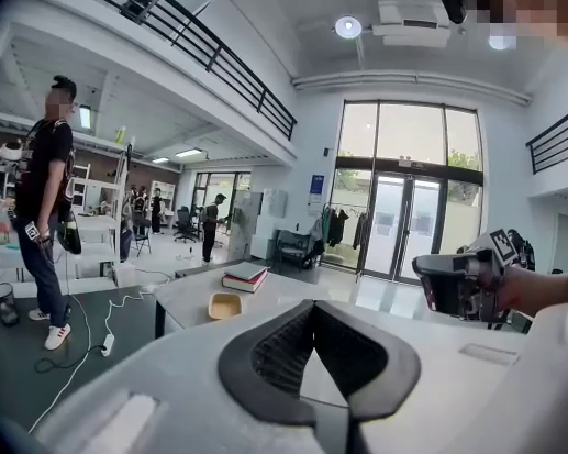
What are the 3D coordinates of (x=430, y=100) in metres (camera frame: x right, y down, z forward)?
(3.319, -2.997, 2.365)

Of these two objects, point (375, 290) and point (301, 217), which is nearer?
point (375, 290)

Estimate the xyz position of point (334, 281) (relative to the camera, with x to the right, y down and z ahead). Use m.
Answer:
(0.909, 1.024, 2.886)

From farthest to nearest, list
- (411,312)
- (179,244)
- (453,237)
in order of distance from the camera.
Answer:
(179,244)
(453,237)
(411,312)

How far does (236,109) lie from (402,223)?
3.710 metres

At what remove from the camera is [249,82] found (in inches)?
95.10

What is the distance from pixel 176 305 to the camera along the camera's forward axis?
55.6cm

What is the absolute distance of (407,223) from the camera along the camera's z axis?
2871 millimetres

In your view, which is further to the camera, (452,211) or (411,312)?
(452,211)

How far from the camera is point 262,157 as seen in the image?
171.16 inches

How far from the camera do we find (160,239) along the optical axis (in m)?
4.778

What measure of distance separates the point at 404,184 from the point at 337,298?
8.929 ft

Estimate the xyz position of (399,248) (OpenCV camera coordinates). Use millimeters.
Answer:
(2376, 485, 2943)

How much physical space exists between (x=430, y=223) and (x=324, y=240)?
7.420 feet

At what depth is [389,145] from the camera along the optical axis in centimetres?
303.7

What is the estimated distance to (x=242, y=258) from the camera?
4062 mm

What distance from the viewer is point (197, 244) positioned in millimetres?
4972

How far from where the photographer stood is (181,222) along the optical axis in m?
5.012

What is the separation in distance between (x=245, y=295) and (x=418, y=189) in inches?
147.13

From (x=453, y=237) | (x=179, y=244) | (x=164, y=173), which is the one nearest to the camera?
(x=453, y=237)

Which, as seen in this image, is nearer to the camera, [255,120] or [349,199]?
[255,120]

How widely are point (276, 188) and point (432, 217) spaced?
3.658 metres

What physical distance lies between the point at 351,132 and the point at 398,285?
368.7 cm
